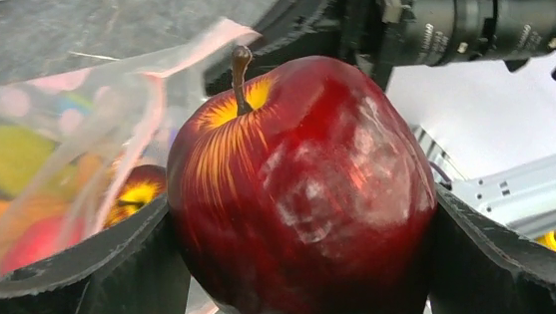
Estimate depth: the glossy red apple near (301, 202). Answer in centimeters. ~9.5 cm
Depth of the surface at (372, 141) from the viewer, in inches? ~4.0 in
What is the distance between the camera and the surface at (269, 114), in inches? ~4.1 in
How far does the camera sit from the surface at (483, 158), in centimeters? ~79.8 cm
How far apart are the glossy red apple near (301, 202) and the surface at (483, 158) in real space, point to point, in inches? ~31.7 in
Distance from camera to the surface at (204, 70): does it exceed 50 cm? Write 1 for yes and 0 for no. 0
